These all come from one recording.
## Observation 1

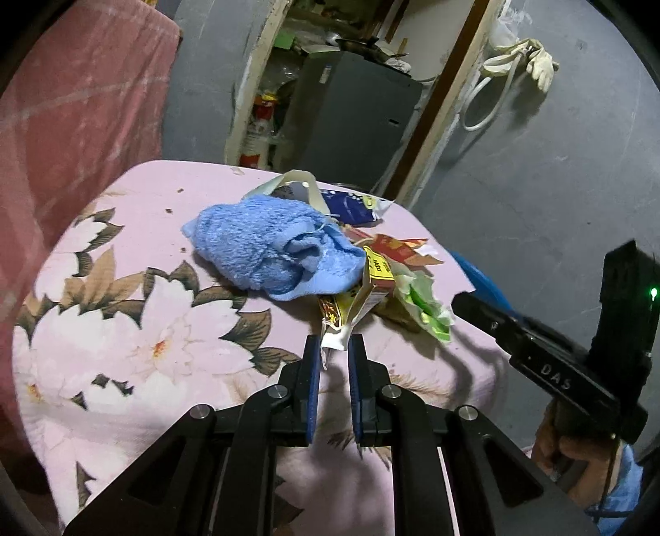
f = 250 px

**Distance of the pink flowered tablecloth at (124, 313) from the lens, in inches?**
4in

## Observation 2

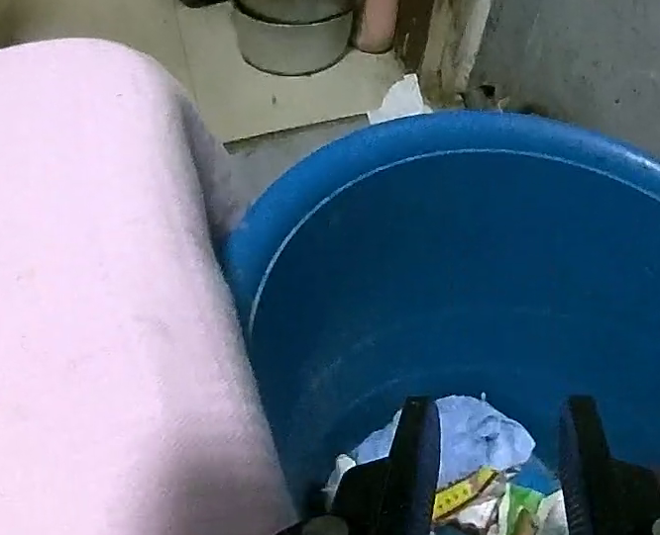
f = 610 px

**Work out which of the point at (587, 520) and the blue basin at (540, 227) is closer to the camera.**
The point at (587, 520)

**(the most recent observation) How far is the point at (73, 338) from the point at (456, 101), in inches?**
34in

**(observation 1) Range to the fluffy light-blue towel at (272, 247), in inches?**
6in

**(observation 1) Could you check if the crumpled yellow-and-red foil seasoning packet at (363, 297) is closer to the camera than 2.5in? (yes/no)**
No

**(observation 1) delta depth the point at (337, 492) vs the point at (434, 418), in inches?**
1in

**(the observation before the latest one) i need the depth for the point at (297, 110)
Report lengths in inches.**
46in

